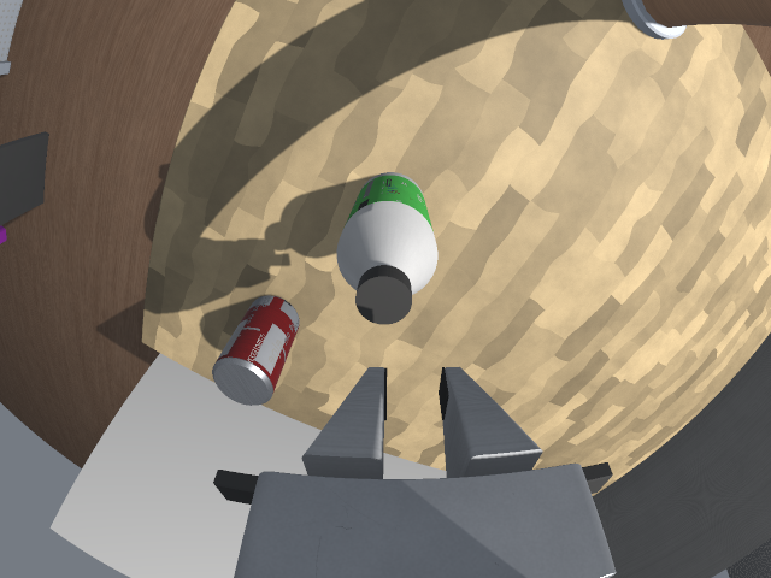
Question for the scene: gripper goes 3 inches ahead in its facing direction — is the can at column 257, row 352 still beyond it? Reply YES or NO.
YES
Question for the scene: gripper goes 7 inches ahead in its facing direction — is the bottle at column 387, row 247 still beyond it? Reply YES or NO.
NO
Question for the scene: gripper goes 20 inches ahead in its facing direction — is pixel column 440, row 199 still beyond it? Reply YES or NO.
NO
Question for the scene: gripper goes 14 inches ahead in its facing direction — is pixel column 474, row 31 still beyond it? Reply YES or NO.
NO
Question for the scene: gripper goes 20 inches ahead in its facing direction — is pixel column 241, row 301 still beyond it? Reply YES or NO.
NO
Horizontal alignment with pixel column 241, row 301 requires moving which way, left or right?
left
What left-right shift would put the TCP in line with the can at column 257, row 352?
left by 5.4 inches
